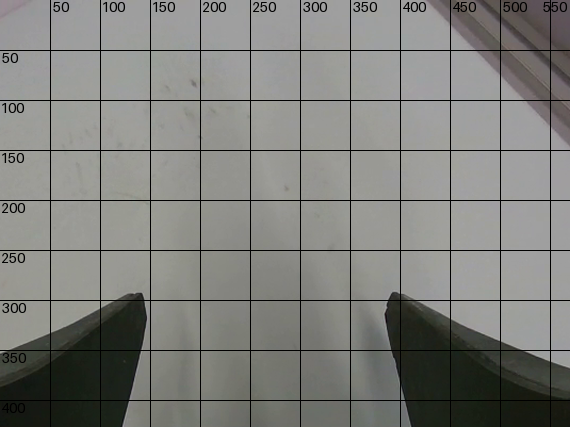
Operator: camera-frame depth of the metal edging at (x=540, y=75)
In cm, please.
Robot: 24.2
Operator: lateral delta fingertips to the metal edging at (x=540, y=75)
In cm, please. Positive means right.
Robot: 16.6
